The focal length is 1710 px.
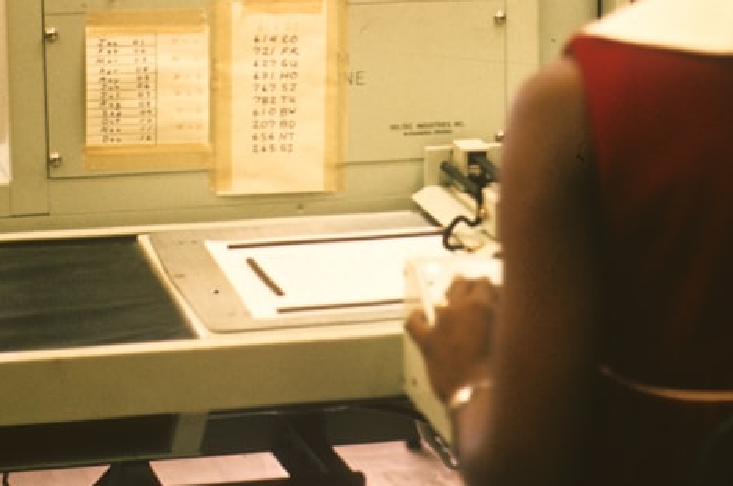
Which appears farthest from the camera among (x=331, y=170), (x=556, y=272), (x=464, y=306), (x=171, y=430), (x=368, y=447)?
(x=368, y=447)

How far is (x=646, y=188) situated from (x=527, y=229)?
74mm

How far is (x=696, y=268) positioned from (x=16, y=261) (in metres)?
1.14

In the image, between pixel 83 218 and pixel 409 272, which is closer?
pixel 409 272

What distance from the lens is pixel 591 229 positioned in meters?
1.01

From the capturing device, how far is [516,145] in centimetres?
102

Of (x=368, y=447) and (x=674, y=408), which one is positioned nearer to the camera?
(x=674, y=408)

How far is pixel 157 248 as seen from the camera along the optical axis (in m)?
2.02

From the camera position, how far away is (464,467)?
1.10 meters

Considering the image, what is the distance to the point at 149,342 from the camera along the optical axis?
168 centimetres

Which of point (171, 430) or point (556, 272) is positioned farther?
point (171, 430)

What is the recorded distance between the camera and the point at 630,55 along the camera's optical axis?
1.00 metres

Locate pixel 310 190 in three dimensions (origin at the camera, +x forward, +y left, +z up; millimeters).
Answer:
(2149, 70, 66)

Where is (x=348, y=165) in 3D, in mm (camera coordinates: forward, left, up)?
(2156, 23, 98)

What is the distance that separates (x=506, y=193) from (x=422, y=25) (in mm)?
1149

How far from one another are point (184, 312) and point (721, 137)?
2.92 feet

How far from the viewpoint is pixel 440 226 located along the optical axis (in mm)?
2080

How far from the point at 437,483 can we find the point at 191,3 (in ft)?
6.04

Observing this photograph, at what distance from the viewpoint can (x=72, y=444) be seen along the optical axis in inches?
71.5

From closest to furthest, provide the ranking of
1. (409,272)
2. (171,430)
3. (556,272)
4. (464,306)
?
(556,272)
(464,306)
(409,272)
(171,430)

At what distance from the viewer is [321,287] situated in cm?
184

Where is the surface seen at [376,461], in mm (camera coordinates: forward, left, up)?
(3824, -23, -481)

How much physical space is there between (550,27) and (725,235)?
1.26 m
